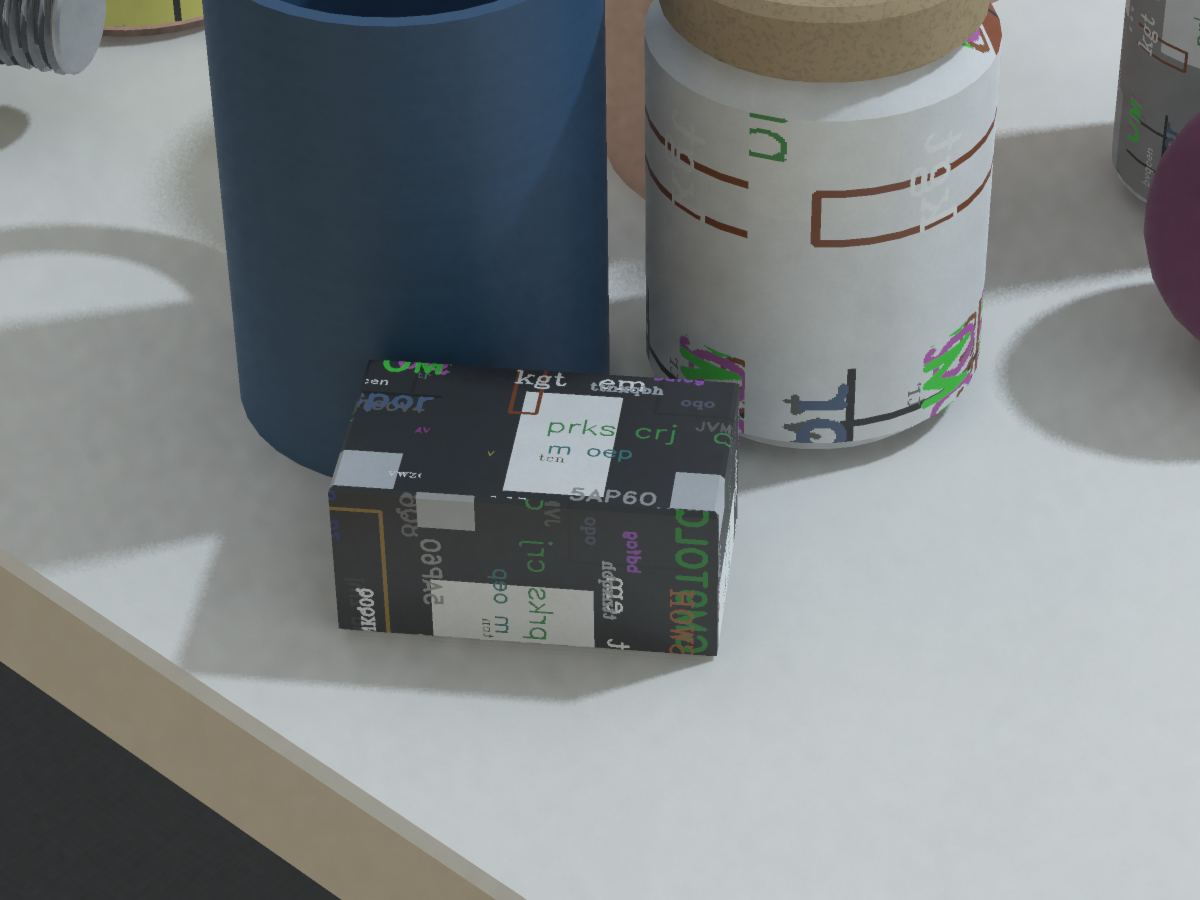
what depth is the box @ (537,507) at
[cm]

56.0 cm

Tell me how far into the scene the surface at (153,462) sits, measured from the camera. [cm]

62.2 cm

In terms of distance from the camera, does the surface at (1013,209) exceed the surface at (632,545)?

yes

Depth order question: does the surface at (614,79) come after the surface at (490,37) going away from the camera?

yes

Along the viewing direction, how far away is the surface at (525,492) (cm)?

56.1 cm

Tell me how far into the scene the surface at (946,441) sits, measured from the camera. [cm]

62.4 cm

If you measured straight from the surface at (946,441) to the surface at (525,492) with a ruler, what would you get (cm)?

10.1 cm

